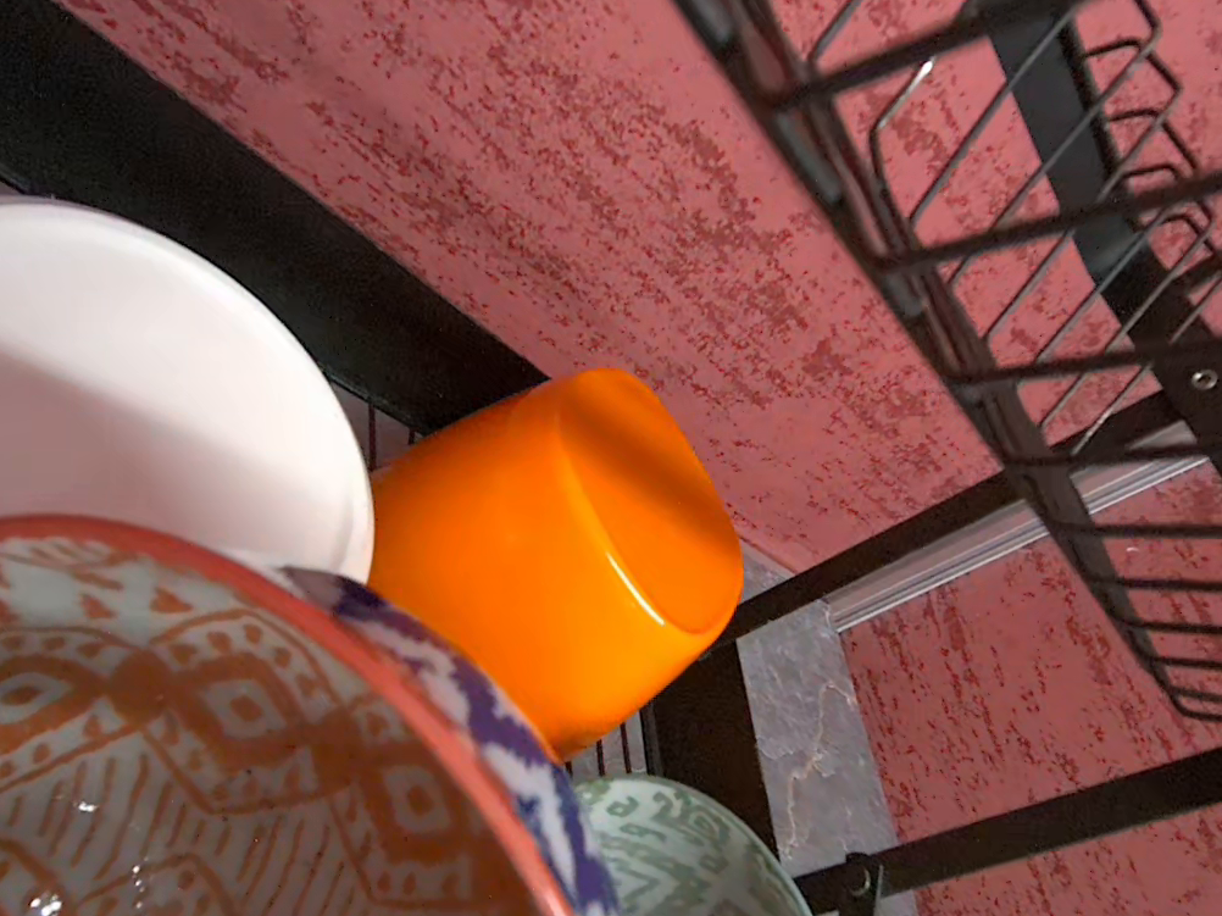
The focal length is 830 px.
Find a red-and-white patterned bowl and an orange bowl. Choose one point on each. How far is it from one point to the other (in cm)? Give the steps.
Red-and-white patterned bowl: at (155, 903), depth ≈ 13.6 cm
Orange bowl: at (561, 549), depth ≈ 22.0 cm
Difference in the image plane ≈ 8.3 cm
Depth difference = 22.0 - 13.6 = 8.4 cm
Straight-line distance = sqrt(difference in the image plane^2 + depth difference^2) = sqrt(8.3^2 + 8.4^2) = 11.8 cm
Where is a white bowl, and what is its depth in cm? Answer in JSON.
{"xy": [18, 399], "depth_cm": 13.7}
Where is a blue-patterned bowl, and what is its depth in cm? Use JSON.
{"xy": [522, 739], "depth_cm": 7.9}
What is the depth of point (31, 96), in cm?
21.3
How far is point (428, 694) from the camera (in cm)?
7.3
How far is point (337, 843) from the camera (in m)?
0.14
